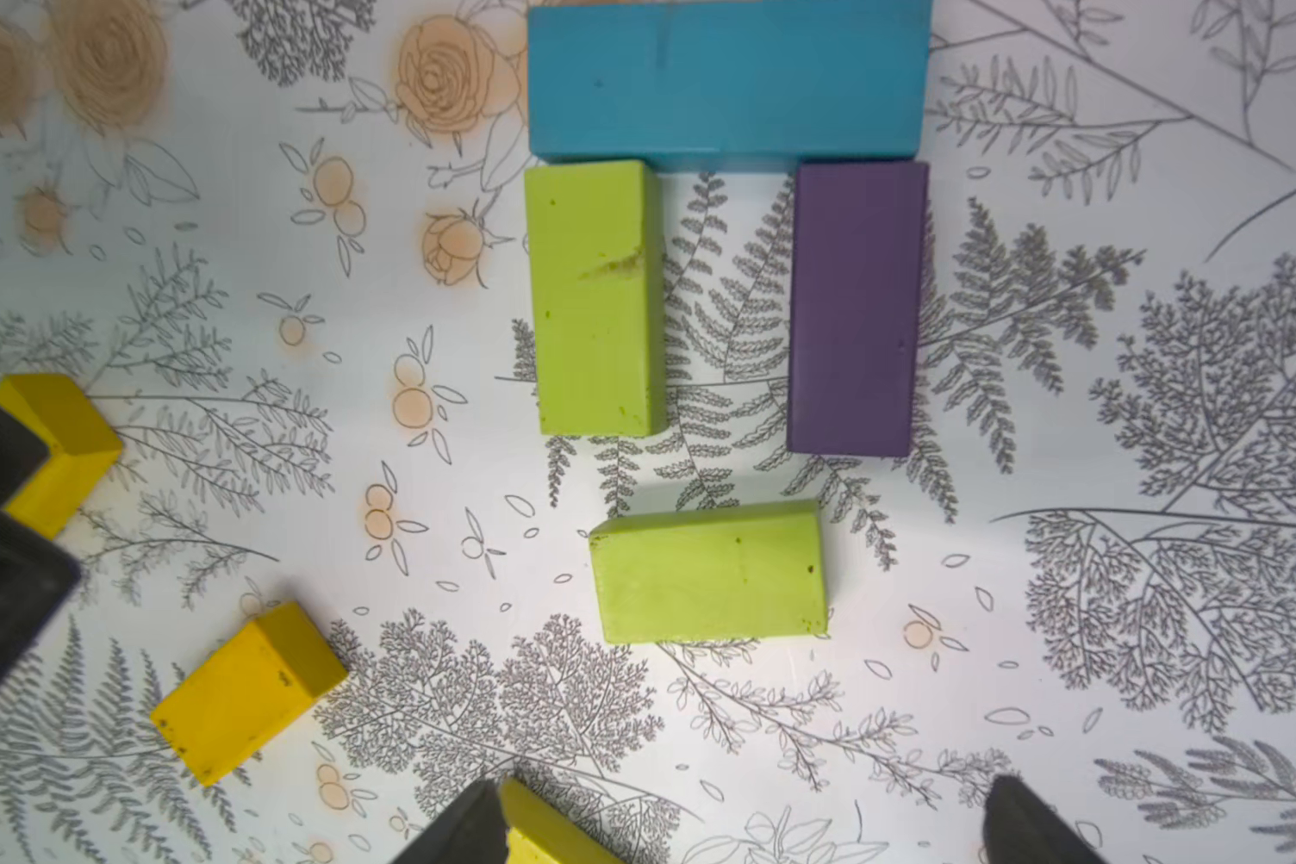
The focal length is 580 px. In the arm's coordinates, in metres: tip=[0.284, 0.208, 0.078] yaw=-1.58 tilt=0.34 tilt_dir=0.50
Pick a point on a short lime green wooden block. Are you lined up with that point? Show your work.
Short lime green wooden block: at (712, 575)
Spot straight below the gripper: (780, 629)
Error right in the image ≈ -0.016 m
Error up in the image ≈ 0.018 m
Image right, in the arm's axes = (cos(yaw), sin(yaw)) = (cos(-1.58), sin(-1.58)) = (-0.009, -1.000)
Image up, in the arm's axes = (-sin(yaw), cos(yaw)) = (1.000, -0.009)
Move = error right × image right + error up × image up = -0.016 × (-0.009, -1.000) + 0.018 × (1.000, -0.009) = (0.018, 0.016) m
Target = tip + move = (0.284, 0.208) + (0.018, 0.016) = (0.302, 0.224) m
Length of the move = √(0.018² + 0.016²) = 0.024 m
Lined up (within 0.02 m)? 0.024 ≥ 0.02, so no
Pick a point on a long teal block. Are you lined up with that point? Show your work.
Long teal block: at (730, 78)
Spot straight below the gripper: (780, 629)
Error right in the image ≈ -0.012 m
Error up in the image ≈ 0.125 m
Image right, in the arm's axes = (cos(yaw), sin(yaw)) = (cos(-1.58), sin(-1.58)) = (-0.009, -1.000)
Image up, in the arm's axes = (-sin(yaw), cos(yaw)) = (1.000, -0.009)
Move = error right × image right + error up × image up = -0.012 × (-0.009, -1.000) + 0.125 × (1.000, -0.009) = (0.125, 0.011) m
Target = tip + move = (0.284, 0.208) + (0.125, 0.011) = (0.409, 0.219) m
Length of the move = √(0.125² + 0.011²) = 0.125 m
Lined up (within 0.02 m)? 0.125 ≥ 0.02, so no
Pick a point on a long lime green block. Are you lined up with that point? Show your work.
Long lime green block: at (597, 303)
Spot straight below the gripper: (780, 629)
Error right in the image ≈ -0.044 m
Error up in the image ≈ 0.081 m
Image right, in the arm's axes = (cos(yaw), sin(yaw)) = (cos(-1.58), sin(-1.58)) = (-0.009, -1.000)
Image up, in the arm's axes = (-sin(yaw), cos(yaw)) = (1.000, -0.009)
Move = error right × image right + error up × image up = -0.044 × (-0.009, -1.000) + 0.081 × (1.000, -0.009) = (0.081, 0.043) m
Target = tip + move = (0.284, 0.208) + (0.081, 0.043) = (0.365, 0.251) m
Length of the move = √(0.081² + 0.043²) = 0.092 m
Lined up (within 0.02 m)? 0.092 ≥ 0.02, so no
